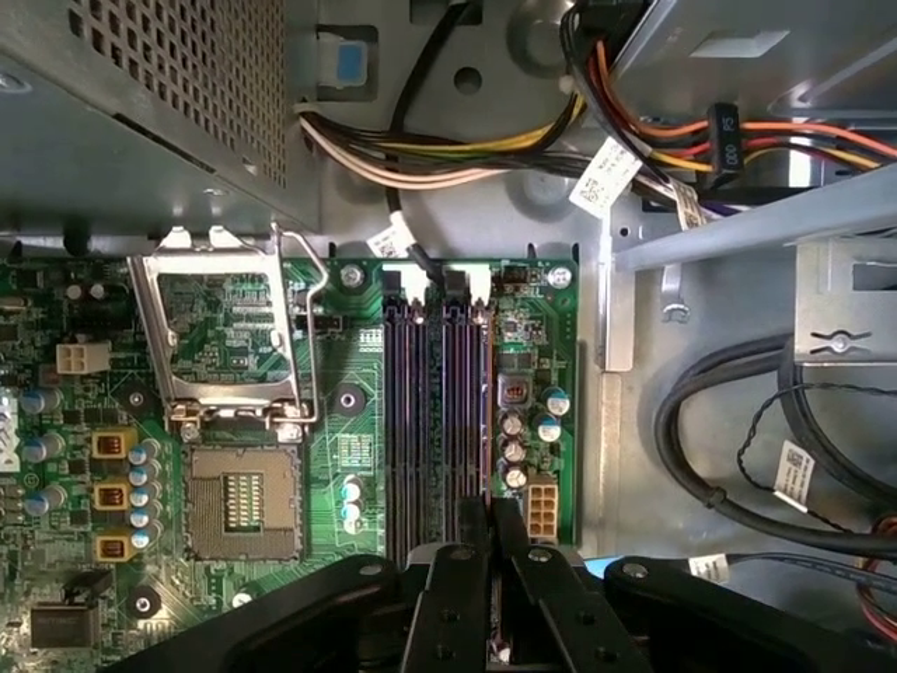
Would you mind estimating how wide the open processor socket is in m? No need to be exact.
0.04 m
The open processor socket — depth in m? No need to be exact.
0.20 m
